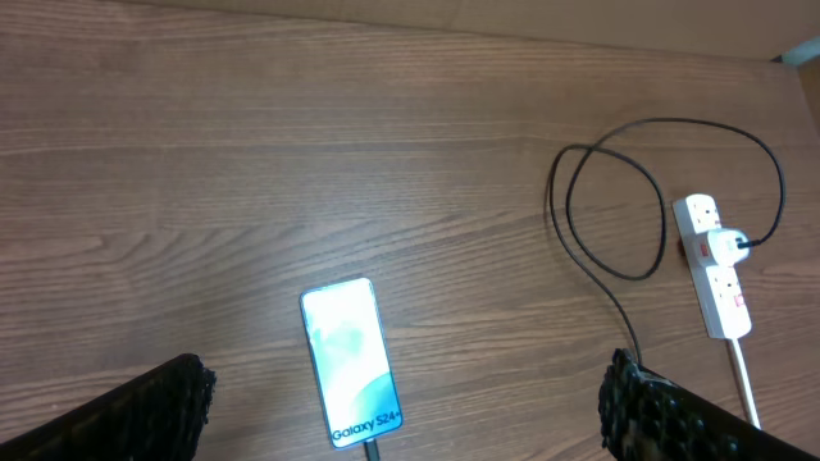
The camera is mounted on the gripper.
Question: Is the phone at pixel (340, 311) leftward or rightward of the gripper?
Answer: left

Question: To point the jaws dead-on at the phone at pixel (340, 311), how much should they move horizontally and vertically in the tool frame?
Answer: 0.074 m to the left, 0.194 m down

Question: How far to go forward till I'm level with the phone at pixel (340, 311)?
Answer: 0.282 m

